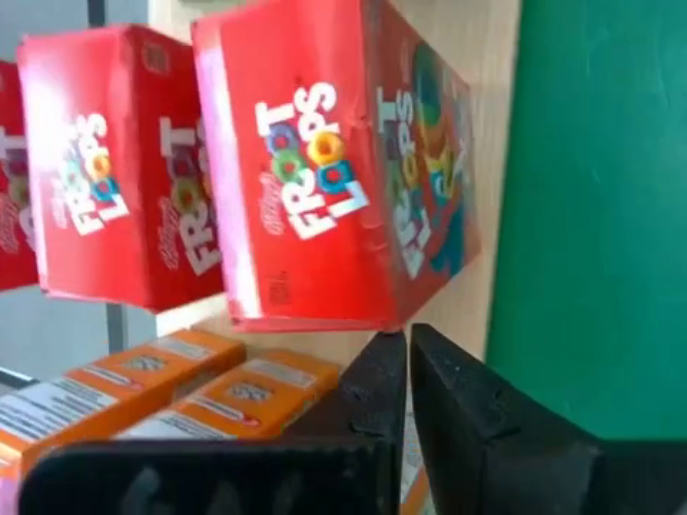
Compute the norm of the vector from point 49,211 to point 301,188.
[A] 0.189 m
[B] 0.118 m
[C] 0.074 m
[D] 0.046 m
C

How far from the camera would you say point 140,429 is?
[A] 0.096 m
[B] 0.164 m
B

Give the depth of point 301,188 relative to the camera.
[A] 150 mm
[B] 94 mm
B

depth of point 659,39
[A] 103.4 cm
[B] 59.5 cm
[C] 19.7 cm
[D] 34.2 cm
C

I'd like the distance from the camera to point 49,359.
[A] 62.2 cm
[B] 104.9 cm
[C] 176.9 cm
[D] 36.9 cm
C

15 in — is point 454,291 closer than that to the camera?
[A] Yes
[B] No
A

